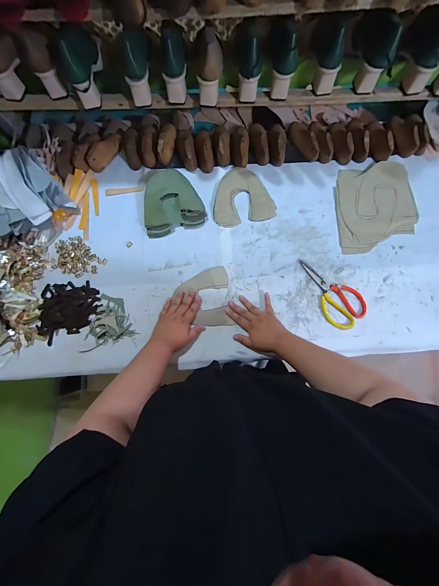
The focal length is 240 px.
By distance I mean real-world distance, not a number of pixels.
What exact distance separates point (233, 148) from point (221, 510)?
0.813 metres

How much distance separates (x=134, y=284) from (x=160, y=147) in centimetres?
39.9

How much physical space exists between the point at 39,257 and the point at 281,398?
74.0 centimetres

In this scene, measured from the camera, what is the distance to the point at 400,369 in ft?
4.157

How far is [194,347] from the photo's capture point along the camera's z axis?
0.631m

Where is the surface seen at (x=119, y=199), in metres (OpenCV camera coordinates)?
(-0.302, -0.280, 0.733)

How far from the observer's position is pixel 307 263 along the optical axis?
67.4 cm

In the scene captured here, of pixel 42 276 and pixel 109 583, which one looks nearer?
pixel 109 583

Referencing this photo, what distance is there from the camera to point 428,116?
2.423 ft

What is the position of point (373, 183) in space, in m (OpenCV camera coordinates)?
(0.446, -0.316, 0.708)

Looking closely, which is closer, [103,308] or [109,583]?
[109,583]

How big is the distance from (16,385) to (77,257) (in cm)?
80.0

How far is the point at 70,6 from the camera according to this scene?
17.62 inches

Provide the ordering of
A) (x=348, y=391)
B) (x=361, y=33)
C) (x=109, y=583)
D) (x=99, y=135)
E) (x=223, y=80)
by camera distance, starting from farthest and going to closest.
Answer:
(x=223, y=80), (x=99, y=135), (x=361, y=33), (x=348, y=391), (x=109, y=583)

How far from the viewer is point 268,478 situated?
217 mm

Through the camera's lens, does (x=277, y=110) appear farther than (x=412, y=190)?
Yes

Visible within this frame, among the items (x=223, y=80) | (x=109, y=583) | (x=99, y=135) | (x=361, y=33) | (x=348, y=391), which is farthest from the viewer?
(x=223, y=80)

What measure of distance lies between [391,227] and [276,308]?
0.402 metres

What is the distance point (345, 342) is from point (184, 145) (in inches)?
27.61

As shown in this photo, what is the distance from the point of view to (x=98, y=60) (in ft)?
2.136

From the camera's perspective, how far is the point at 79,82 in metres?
0.584

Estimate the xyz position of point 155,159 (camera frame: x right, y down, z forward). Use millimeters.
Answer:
(-195, -407, 744)

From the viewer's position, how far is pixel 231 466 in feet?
0.729
